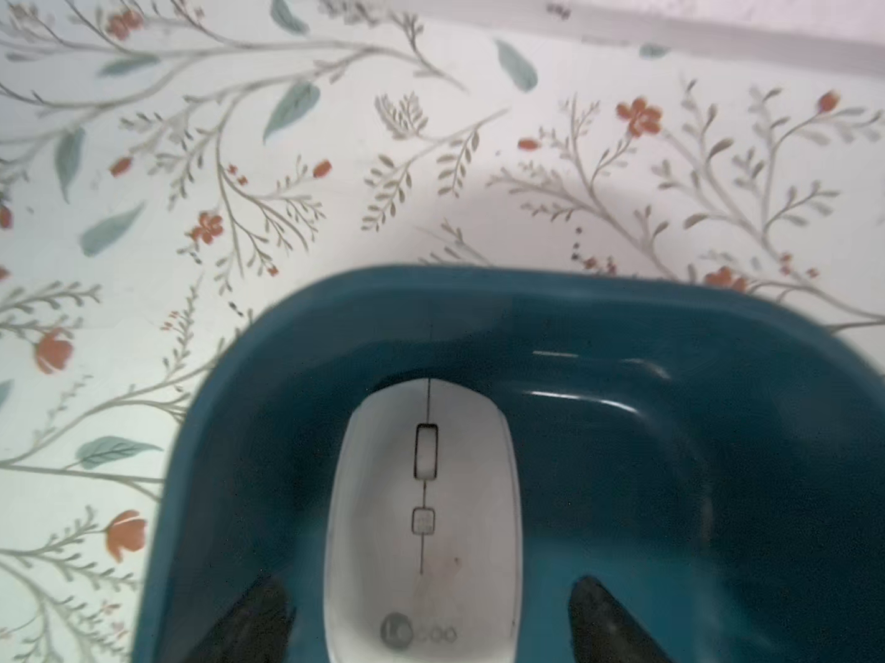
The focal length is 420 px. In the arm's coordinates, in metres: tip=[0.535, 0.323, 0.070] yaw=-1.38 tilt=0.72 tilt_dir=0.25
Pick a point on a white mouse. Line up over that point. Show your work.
White mouse: pixel (426, 535)
Spot straight below the gripper: (434, 579)
Error right in the image ≈ -0.002 m
Error up in the image ≈ 0.012 m
Image right, in the arm's axes = (cos(yaw), sin(yaw)) = (cos(-1.38), sin(-1.38)) = (0.190, -0.982)
Image up, in the arm's axes = (-sin(yaw), cos(yaw)) = (0.982, 0.190)
Move = error right × image right + error up × image up = -0.002 × (0.190, -0.982) + 0.012 × (0.982, 0.190) = (0.011, 0.004) m
New position = tip + move = (0.535, 0.323) + (0.011, 0.004) = (0.546, 0.327) m
Distance to move = √(0.011² + 0.004²) = 0.012 m
Lined up already (within 0.02 m)? 0.012 < 0.02, so yes
